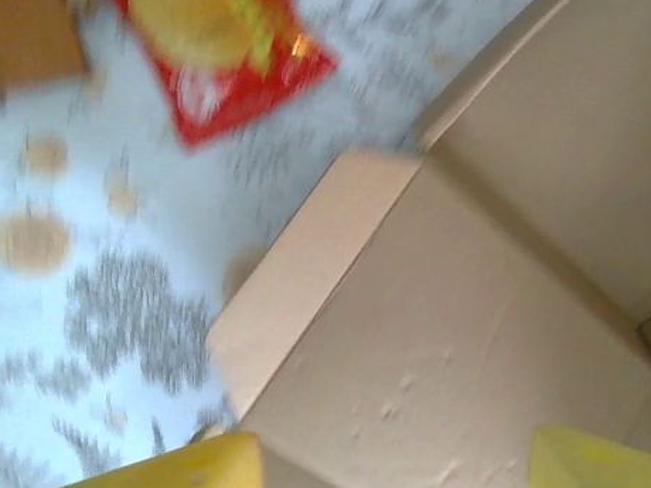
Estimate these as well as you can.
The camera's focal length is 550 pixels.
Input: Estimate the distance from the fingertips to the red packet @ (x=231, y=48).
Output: 22.4 centimetres
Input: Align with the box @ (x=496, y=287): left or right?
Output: right
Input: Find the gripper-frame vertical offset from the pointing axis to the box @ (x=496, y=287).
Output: 4.9 centimetres down
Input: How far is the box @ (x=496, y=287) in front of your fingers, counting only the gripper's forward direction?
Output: 14.6 centimetres
